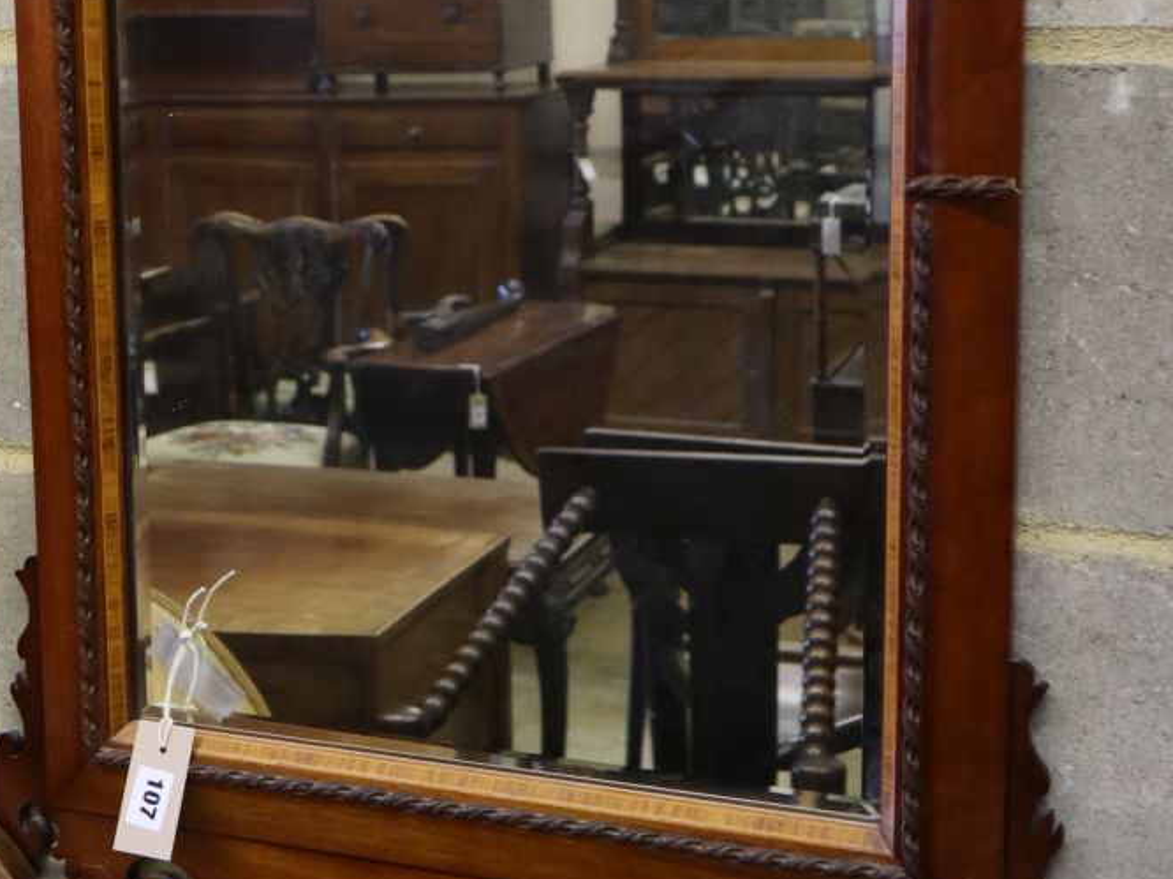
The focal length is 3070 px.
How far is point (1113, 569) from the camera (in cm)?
151.9
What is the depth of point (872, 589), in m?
1.536
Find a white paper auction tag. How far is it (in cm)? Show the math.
Pixel: (154, 790)
Edge pixels: (138, 855), (173, 723)
Apparent size = √((173 - 138)² + (855 - 723)²) = 137 px
Real size ≈ 7.3 cm
Distance from the camera = focal length × real size / apparent size = 3070 × 7.3 / 137 = 163.6 cm
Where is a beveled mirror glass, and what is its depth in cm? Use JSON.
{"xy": [523, 154], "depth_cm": 159.1}
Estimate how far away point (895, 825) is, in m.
1.531
